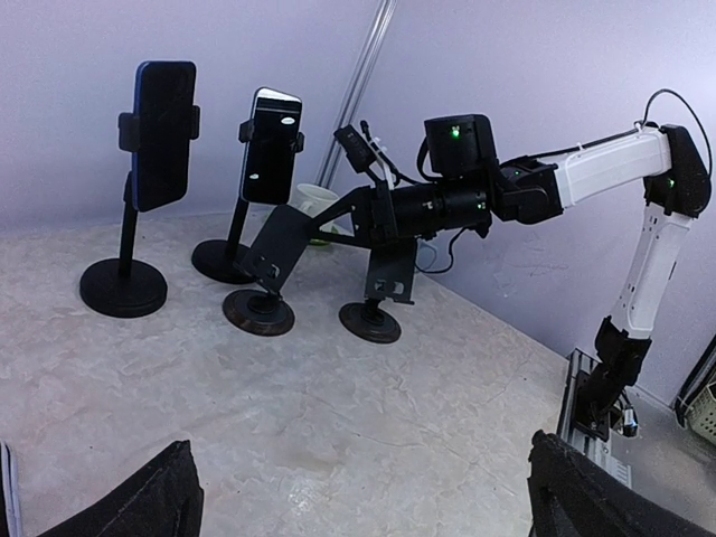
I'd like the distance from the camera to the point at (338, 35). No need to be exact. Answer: It's roughly 79cm from the lens.
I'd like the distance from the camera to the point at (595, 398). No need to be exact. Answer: It's roughly 53cm from the lens.
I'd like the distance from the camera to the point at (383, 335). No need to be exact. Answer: It's roughly 55cm from the lens.
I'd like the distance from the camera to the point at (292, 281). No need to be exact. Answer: It's roughly 61cm from the lens.
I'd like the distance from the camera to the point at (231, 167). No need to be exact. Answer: It's roughly 75cm from the lens.
